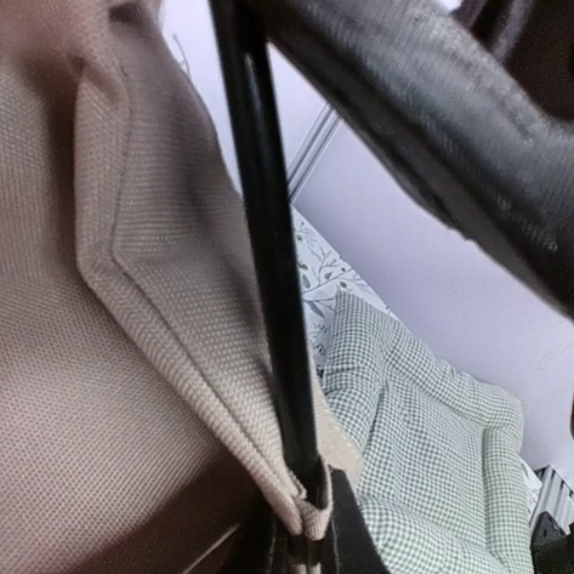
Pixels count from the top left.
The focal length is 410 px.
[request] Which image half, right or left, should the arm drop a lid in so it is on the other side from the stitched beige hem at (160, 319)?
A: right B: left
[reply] A
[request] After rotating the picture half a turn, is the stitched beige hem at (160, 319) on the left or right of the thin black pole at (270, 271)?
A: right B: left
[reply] A
